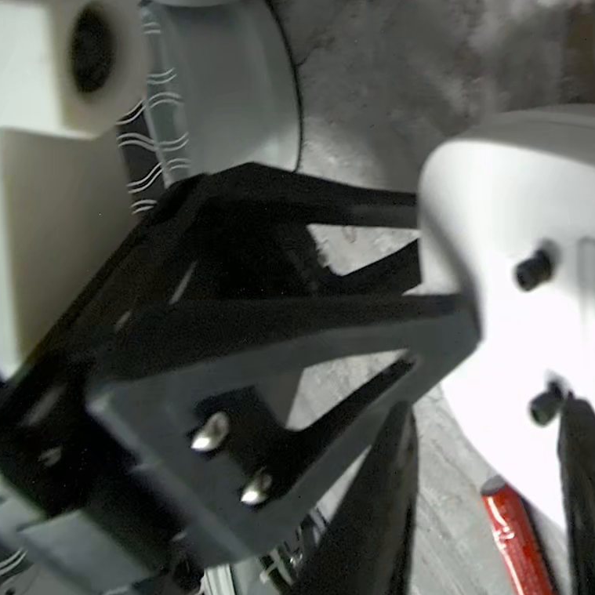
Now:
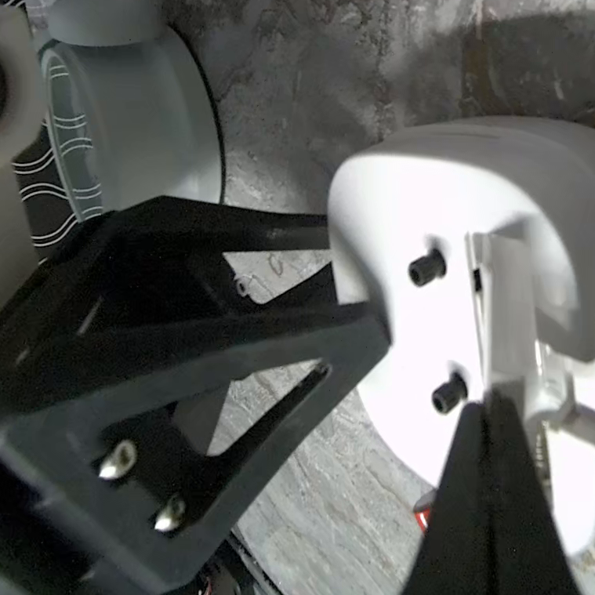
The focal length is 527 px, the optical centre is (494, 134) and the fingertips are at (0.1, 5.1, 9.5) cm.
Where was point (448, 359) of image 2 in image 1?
[547, 367]
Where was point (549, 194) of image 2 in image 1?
out of view
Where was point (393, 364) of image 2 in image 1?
[482, 361]
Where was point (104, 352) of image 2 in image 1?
[201, 324]
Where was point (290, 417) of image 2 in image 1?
[376, 403]
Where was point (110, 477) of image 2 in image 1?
[202, 449]
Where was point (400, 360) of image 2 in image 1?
[493, 361]
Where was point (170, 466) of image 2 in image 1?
[258, 440]
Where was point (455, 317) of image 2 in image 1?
[559, 326]
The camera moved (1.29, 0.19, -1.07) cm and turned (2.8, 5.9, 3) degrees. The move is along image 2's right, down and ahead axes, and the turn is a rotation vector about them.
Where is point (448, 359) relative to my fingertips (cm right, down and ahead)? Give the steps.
In image 1: (547, 367)
Lens distortion: small
Corrected for the turn = (547, 367) rotated by (-2.8, -5.9, -3) degrees = (506, 395)
Shift in x = 506 - 448 = 58 px
Pixels from centre = 506 - 494 = 12 px
Depth = (focal length * move right - pixels from centre * move ahead) / shift = (527 * 1.29 - 12 * (-1.07)) / 58 = (679.83 - (-12.84)) / 58 = 692.67 / 58 = 11.9 cm
Right of the camera ~ -1.1 cm
Down from the camera ~ 4.7 cm
From the fingertips = (right, down, depth) - fingertips = (-1.1, 4.7, 11.9) - (0.1, 5.1, 9.5) = (-1.2, -0.4, 2.4) cm
Would the fingertips close on that exact spot? no
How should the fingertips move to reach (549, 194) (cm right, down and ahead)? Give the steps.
In image 1: out of view, so can't triangulate
Depth ~ 10.5 cm
Right of the camera = (x - centre x) * depth / focal length = (549 - 494) * 10.5 / 527 = 1.1 cm
Down from the camera = (y - centre y) * depth / focal length = (194 - 134) * 10.5 / 527 = 1.2 cm
From the fingertips = (right, down, depth) - fingertips = (1.1, 1.2, 10.5) - (0.1, 5.1, 9.5) = (1.0, -3.9, 1.0) cm
Would the fingertips close on that exact spot? no
